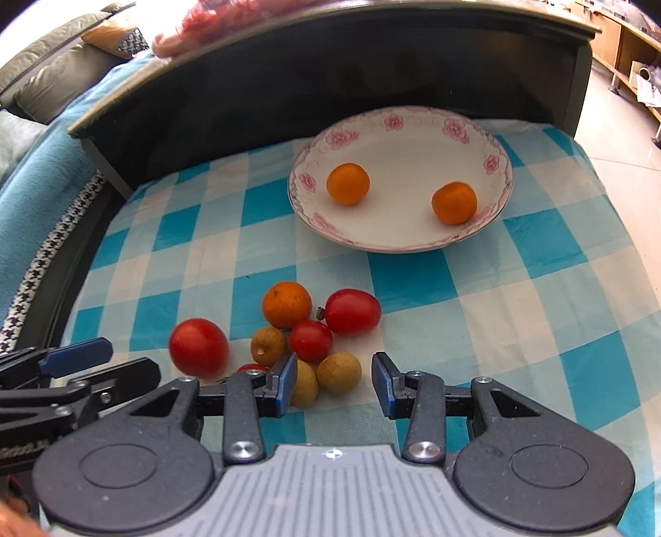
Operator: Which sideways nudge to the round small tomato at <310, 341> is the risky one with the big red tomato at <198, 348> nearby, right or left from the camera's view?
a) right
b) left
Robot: b
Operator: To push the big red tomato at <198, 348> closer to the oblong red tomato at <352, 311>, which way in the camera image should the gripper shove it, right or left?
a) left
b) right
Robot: b
